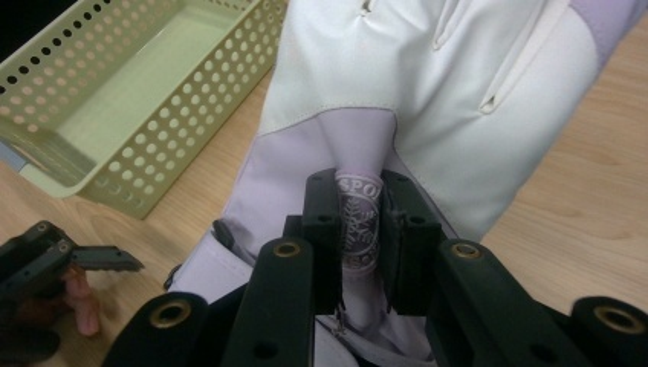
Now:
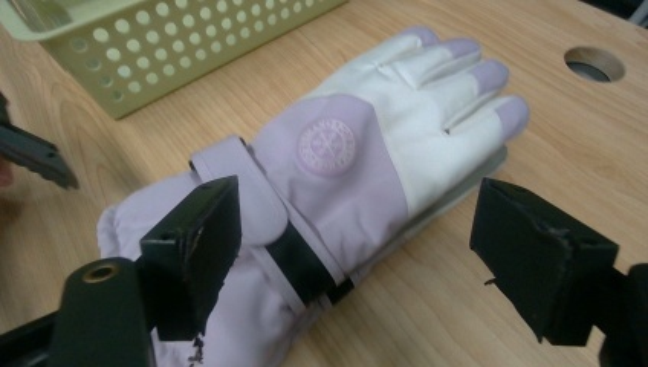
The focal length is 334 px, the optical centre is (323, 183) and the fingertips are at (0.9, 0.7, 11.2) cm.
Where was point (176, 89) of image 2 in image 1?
[179, 175]
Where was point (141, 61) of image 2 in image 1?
[148, 169]
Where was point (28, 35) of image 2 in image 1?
[66, 192]
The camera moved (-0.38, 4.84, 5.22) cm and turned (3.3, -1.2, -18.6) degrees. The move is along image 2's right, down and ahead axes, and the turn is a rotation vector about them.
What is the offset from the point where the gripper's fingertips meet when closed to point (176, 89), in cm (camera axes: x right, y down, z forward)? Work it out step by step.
In image 1: (179, 175)
Lens distortion: small
With the camera's turn undone = (179, 175) rotated by (-3.3, 1.2, 18.6) degrees = (194, 150)
Disparity in y = 150 − 89 = 61 px
Pixels from centre = 150 − 183 = -33 px
Depth = (focal length × move down − pixels from centre × move ahead) / disparity = (334 × 4.84 − (-33) × 5.22) / 61 = (1616.56 − (-172.26)) / 61 = 1788.82 / 61 = 29.3 cm
Right of the camera = (x − centre x) × depth / focal length = (176 − 323) × 29.3 / 334 = -12.9 cm
Down from the camera = (y − centre y) × depth / focal length = (89 − 183) × 29.3 / 334 = -8.2 cm
From the fingertips = (right, down, depth) − fingertips = (-12.9, -8.2, 29.3) − (0.9, 0.7, 11.2) = (-13.8, -8.9, 18.1) cm
Would the fingertips close on that exact spot? no
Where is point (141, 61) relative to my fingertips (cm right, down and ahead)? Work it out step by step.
In image 1: (148, 169)
Lens distortion: small
With the camera's turn undone = (148, 169) rotated by (-3.3, 1.2, 18.6) degrees = (168, 135)
Disparity in y = 135 − 61 = 74 px
Pixels from centre = 135 − 183 = -48 px
Depth = (focal length × move down − pixels from centre × move ahead) / disparity = (334 × 4.84 − (-48) × 5.22) / 74 = (1616.56 − (-250.56)) / 74 = 1867.12 / 74 = 25.2 cm
Right of the camera ≈ -13.9 cm
Down from the camera ≈ -9.3 cm
From the fingertips = (right, down, depth) − fingertips = (-13.9, -9.3, 25.2) − (0.9, 0.7, 11.2) = (-14.8, -10.0, 14.0) cm
Would the fingertips close on that exact spot? no
